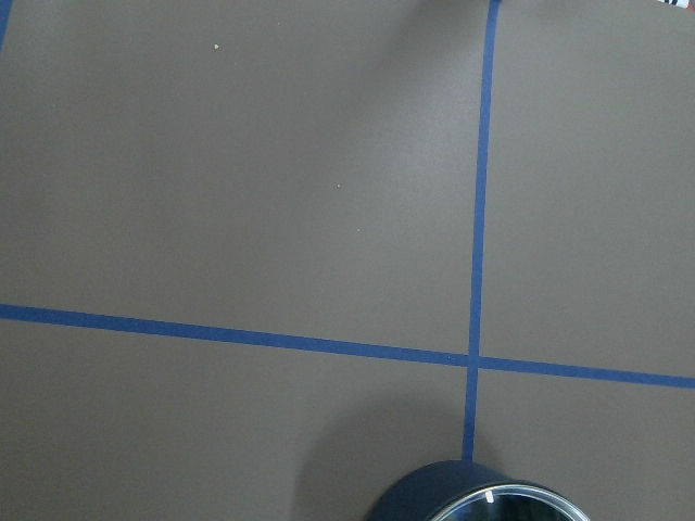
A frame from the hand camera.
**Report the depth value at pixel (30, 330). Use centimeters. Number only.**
36.1

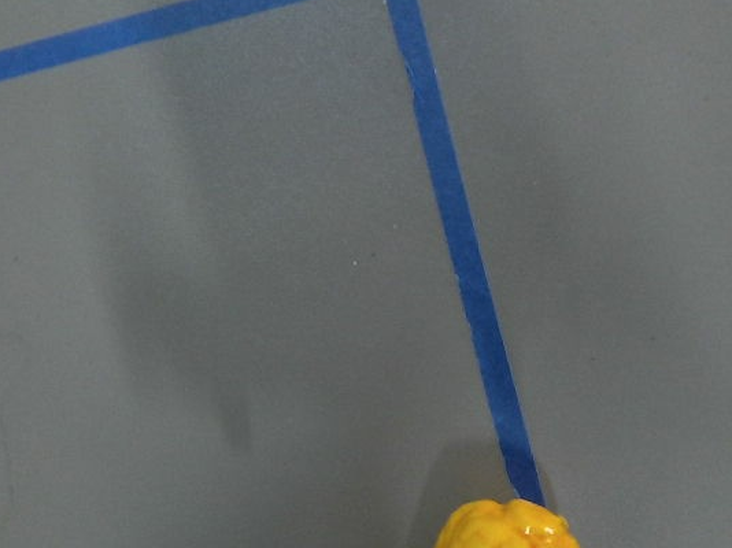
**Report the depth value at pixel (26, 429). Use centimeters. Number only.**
21.9

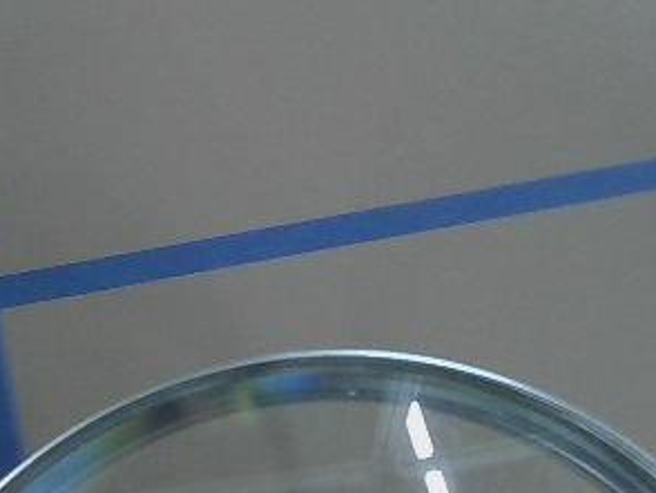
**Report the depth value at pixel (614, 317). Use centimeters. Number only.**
33.4

